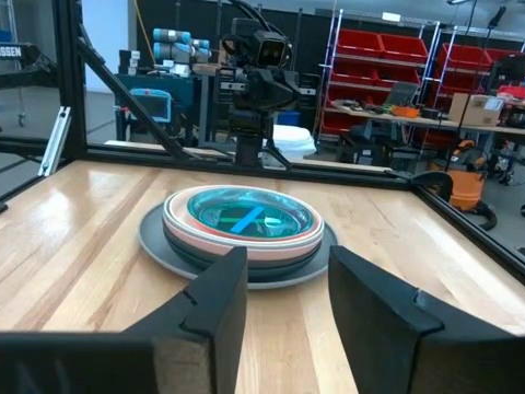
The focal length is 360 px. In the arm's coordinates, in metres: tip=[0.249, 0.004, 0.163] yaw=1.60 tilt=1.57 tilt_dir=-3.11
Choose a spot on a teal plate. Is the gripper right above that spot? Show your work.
Teal plate: at (253, 211)
Going straight down, the gripper lands: below the picture
Offset right in the picture ≈ 0.003 m
Offset up in the picture ≈ 0.336 m
Picture right, in the arm's axes = (cos(yaw), sin(yaw)) = (cos(1.60), sin(1.60)) = (-0.029, 1.000)
Picture up, in the arm's axes = (-sin(yaw), cos(yaw)) = (-1.000, -0.029)
Move = offset right × picture right + offset up × picture up = 0.003 × (-0.029, 1.000) + 0.336 × (-1.000, -0.029) = (-0.336, -0.007) m
Goal = tip + move = (0.249, 0.004) + (-0.336, -0.007) = (-0.087, -0.003) m
Length of the move = √((-0.336)² + (-0.007)²) = 0.336 m
Lined up (within 0.02 m)? 0.336 ≥ 0.02, so no
